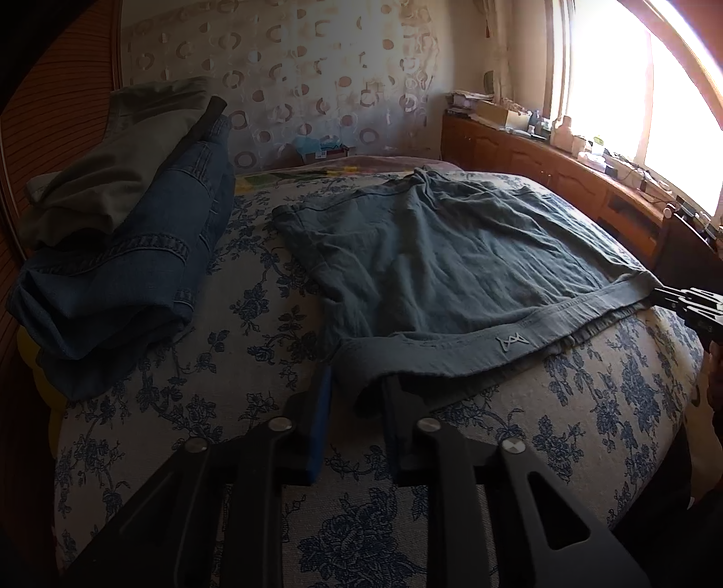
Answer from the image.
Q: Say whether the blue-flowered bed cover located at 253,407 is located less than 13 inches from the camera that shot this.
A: yes
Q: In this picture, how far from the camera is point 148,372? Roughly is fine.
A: 6 inches
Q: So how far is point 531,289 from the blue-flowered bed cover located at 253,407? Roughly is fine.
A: 8 inches
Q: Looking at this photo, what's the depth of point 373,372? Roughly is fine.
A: 4 inches
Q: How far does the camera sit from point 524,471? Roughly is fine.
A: 2 inches
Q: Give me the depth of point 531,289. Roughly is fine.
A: 7 inches
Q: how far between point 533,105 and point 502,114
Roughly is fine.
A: 15 inches
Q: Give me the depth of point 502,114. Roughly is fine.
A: 53 inches
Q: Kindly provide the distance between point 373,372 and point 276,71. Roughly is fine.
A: 83 inches
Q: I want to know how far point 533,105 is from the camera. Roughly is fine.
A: 52 inches
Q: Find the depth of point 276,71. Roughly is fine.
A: 53 inches
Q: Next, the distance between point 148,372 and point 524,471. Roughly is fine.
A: 8 inches
